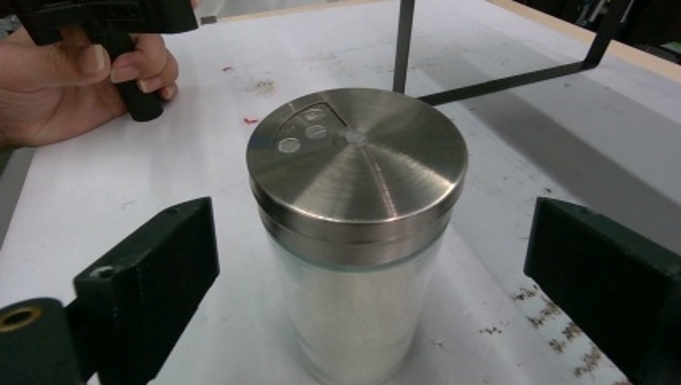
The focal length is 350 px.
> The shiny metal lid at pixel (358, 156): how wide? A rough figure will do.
Roughly 4 cm
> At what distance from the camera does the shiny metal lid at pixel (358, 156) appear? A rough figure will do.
Roughly 7 cm
